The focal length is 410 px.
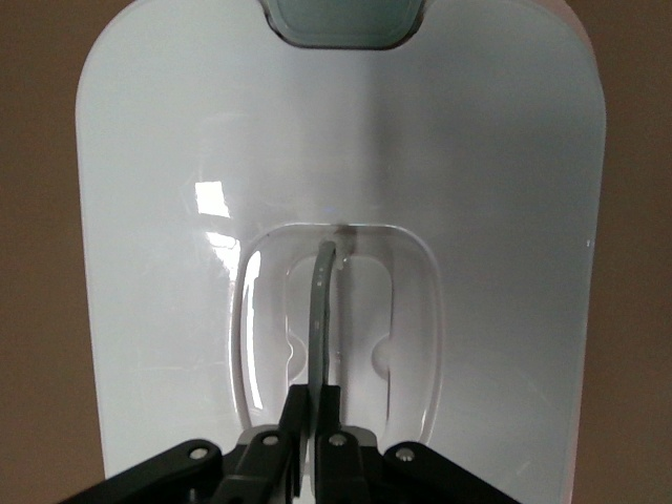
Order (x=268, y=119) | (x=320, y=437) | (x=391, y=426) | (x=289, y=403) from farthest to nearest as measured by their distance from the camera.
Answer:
(x=391, y=426)
(x=268, y=119)
(x=289, y=403)
(x=320, y=437)

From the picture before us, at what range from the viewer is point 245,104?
0.173 metres

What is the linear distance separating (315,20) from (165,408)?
0.191 meters

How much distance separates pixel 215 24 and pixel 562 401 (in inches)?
9.50

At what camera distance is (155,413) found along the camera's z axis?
19.7cm

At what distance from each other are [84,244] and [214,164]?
7.1cm

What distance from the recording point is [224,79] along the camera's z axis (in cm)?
17.6

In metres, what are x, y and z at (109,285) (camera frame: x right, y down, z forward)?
(-0.105, 0.013, 0.184)

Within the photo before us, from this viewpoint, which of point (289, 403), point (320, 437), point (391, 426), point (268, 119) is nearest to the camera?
point (320, 437)

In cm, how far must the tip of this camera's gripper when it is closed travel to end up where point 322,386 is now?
1.4

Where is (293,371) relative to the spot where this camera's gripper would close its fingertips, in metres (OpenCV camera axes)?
(-0.011, -0.008, 0.028)

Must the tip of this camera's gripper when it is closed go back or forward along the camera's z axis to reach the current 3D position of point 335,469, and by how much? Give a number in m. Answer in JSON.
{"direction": "back", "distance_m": 0.065}

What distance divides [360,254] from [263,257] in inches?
1.73

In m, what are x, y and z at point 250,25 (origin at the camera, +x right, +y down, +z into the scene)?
(-0.038, -0.099, 0.173)

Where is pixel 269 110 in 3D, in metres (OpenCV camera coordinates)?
(-0.030, -0.062, 0.173)

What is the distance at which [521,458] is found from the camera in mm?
209

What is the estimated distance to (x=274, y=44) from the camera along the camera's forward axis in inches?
6.83

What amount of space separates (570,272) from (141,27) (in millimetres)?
221

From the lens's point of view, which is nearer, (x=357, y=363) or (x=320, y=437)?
(x=320, y=437)

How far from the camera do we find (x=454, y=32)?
173 mm

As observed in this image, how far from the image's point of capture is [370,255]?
18.3cm

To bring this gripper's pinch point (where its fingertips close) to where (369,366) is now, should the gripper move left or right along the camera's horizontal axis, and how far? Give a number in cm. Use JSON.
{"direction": "right", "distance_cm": 2.4}

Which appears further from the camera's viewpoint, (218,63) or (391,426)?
(391,426)

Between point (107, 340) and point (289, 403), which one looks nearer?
point (289, 403)

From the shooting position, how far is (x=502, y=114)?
0.178m

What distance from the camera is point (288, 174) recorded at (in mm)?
176

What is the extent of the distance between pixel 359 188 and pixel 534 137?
0.082 meters
